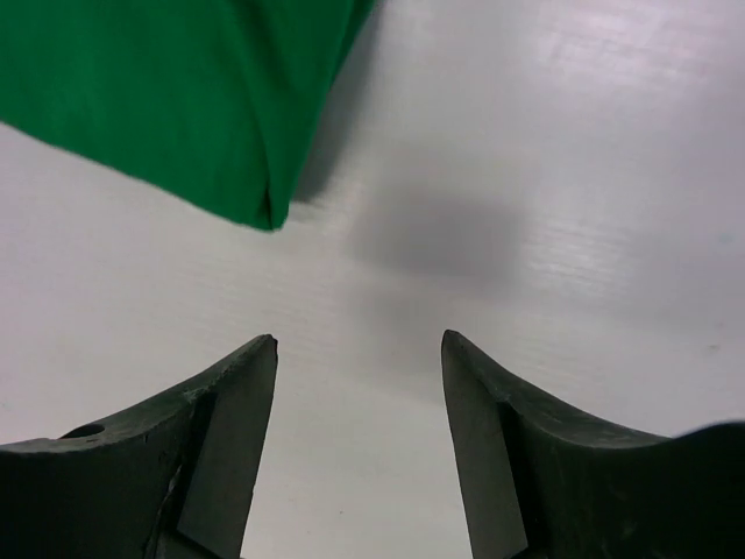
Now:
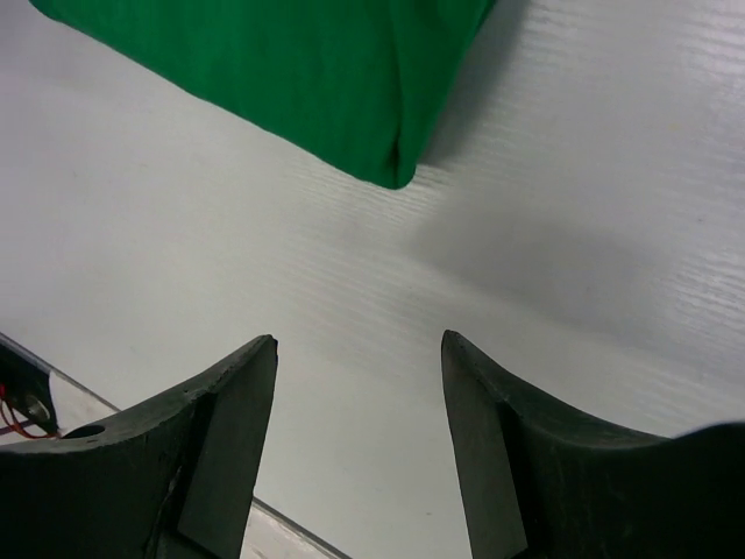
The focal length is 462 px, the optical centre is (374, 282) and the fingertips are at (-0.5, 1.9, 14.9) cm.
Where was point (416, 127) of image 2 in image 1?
[283, 181]
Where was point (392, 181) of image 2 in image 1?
[268, 224]
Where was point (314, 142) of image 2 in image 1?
[187, 191]
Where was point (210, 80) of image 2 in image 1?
[65, 132]
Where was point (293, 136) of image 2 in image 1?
[165, 185]
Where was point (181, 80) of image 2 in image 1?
[30, 133]
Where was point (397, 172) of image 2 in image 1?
[271, 218]
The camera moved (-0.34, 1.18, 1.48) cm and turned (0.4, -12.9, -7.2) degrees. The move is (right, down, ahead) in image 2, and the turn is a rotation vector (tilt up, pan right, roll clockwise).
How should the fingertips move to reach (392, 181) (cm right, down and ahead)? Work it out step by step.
Same point in image 1: (268, 224)
Lens distortion: small
With the camera's turn undone = (268, 224) rotated by (-0.4, 12.9, 7.2) degrees = (381, 223)
Parallax in y = 223 − 181 = 42 px
Pixels from centre = 223 − 282 = -59 px
Depth = (focal length × move down − pixels from centre × move ahead) / parallax = (462 × 1.18 − (-59) × 1.48) / 42 = (545.16 − (-87.32)) / 42 = 632.48 / 42 = 15.1 cm
Right of the camera = (x − centre x) × depth / focal length = (392 − 374) × 15.1 / 462 = 0.6 cm
Down from the camera = (y − centre y) × depth / focal length = (181 − 282) × 15.1 / 462 = -3.3 cm
Offset = (right, down, depth) − fingertips = (0.6, -3.3, 15.1) − (-0.5, 1.9, 14.9) = (1.1, -5.2, 0.2) cm
Between the fingers? no
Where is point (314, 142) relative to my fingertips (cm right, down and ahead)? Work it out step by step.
Same point in image 1: (187, 191)
Lens distortion: small
With the camera's turn undone = (187, 191) rotated by (-0.4, 12.9, 7.2) degrees = (311, 185)
Parallax in y = 185 − 142 = 43 px
Pixels from centre = 185 − 282 = -97 px
Depth = (focal length × move down − pixels from centre × move ahead) / parallax = (462 × 1.18 − (-97) × 1.48) / 43 = (545.16 − (-143.56)) / 43 = 688.72 / 43 = 16.0 cm
Right of the camera = (x − centre x) × depth / focal length = (314 − 374) × 16.0 / 462 = -2.1 cm
Down from the camera = (y − centre y) × depth / focal length = (142 − 282) × 16.0 / 462 = -4.8 cm
Offset = (right, down, depth) − fingertips = (-2.1, -4.8, 16.0) − (-0.5, 1.9, 14.9) = (-1.6, -6.7, 1.1) cm
Between the fingers? no
